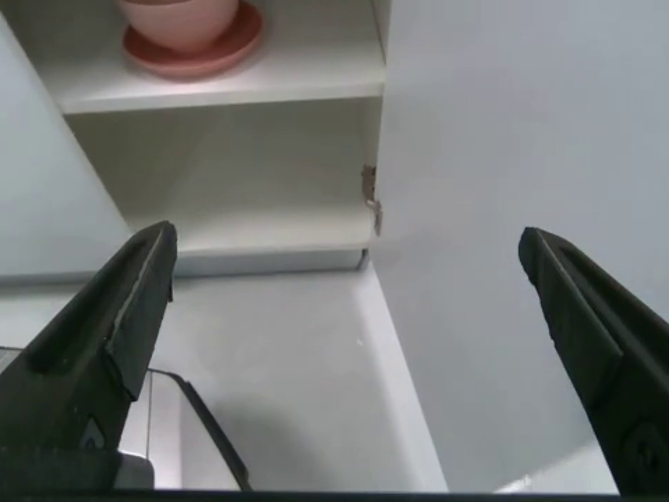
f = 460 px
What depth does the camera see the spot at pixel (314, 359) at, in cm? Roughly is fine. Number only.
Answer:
75
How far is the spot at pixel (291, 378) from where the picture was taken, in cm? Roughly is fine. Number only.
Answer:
74
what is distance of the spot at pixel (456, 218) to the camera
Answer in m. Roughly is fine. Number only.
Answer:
0.39
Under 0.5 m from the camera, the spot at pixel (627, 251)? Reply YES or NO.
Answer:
YES.
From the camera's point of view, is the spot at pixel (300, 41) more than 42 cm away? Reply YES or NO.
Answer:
YES.
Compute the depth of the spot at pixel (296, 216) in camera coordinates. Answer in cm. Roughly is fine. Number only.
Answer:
76
